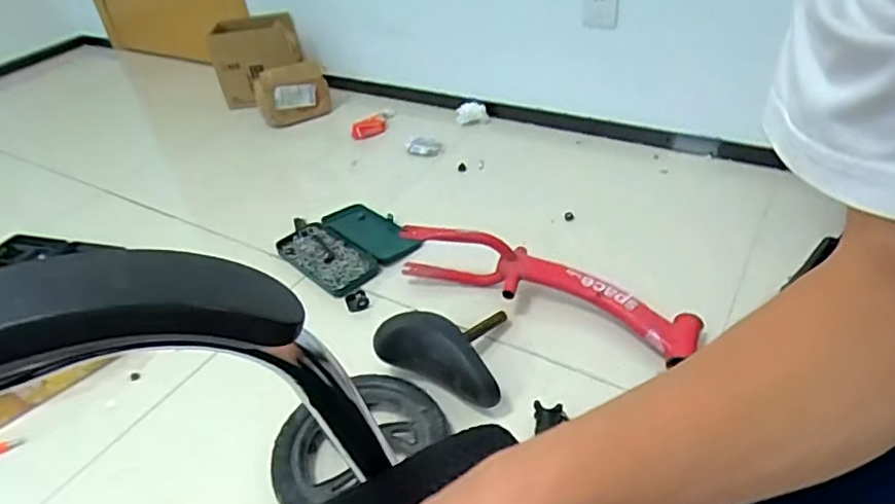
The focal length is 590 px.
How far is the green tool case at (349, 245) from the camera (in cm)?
133.8
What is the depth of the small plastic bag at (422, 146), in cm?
164.9
